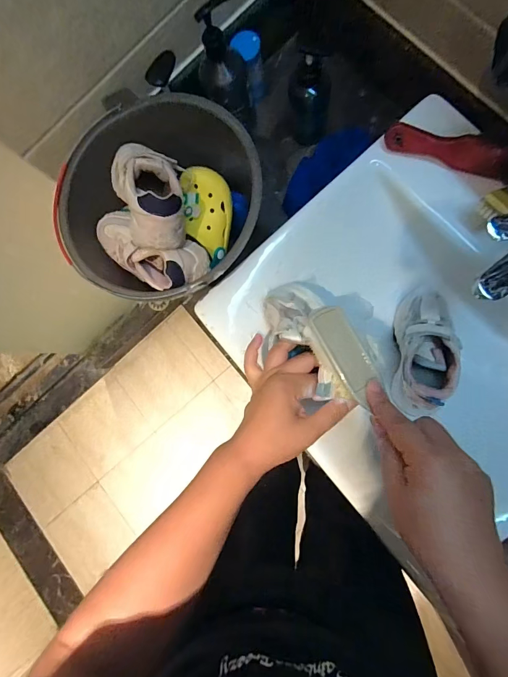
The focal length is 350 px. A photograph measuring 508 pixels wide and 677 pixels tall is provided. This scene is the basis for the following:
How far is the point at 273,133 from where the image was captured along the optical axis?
60.1 centimetres

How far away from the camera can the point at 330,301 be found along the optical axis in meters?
0.52

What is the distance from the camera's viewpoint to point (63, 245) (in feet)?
1.53

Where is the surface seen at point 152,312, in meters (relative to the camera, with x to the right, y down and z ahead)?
(-0.358, -0.090, 1.229)

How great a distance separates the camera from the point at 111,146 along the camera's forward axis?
0.48 meters

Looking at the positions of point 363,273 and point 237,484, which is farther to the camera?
point 363,273

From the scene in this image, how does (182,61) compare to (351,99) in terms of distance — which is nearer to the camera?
(182,61)

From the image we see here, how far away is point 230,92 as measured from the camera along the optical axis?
0.52 meters

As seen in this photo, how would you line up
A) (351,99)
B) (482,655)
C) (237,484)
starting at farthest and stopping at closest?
(351,99), (237,484), (482,655)

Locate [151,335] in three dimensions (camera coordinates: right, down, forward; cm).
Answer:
(-37.5, -1.2, 127.3)

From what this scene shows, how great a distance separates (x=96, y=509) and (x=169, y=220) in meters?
1.23

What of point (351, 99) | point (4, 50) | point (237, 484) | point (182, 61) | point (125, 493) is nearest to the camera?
point (237, 484)

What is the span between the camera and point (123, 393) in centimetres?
128.5

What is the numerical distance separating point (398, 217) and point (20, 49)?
497mm

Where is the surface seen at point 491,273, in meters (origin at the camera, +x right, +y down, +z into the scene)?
(0.252, -0.069, 0.370)

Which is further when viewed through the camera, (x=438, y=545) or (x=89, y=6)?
(x=89, y=6)

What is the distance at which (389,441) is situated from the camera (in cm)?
29.8

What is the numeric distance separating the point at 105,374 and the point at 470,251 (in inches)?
47.07

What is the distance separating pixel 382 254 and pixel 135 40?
1.433 feet

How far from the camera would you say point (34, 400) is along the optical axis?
1.31 m

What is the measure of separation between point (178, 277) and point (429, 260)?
347 millimetres

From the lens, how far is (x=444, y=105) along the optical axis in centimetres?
44.8

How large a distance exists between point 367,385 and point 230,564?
0.972ft
